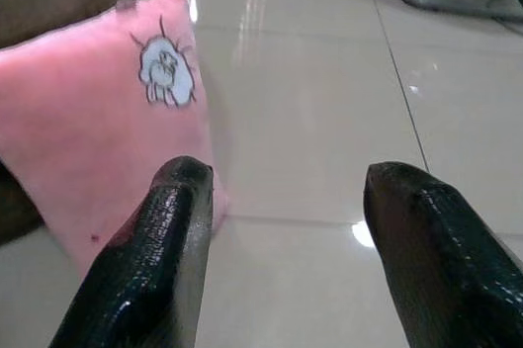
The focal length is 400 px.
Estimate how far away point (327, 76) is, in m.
0.91
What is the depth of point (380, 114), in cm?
84.6
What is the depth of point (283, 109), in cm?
83.5
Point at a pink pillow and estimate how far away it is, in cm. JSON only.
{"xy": [84, 107], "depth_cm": 39.0}
